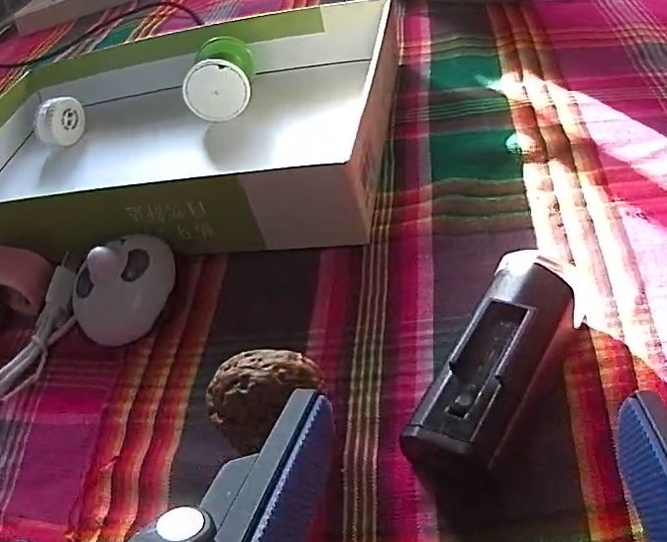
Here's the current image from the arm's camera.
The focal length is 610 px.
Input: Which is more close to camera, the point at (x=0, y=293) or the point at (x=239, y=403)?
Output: Between the point at (x=0, y=293) and the point at (x=239, y=403), the one closer to the camera is the point at (x=239, y=403).
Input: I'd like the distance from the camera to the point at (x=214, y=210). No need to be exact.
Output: Along the camera's viewing axis, the point at (x=214, y=210) is 21 cm out.
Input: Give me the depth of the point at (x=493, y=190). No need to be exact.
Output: From the lens, the point at (x=493, y=190) is about 22 cm away.
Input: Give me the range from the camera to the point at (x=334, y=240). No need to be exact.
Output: The photo places the point at (x=334, y=240) at a depth of 21 cm.
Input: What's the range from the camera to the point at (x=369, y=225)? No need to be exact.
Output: Along the camera's viewing axis, the point at (x=369, y=225) is 21 cm out.
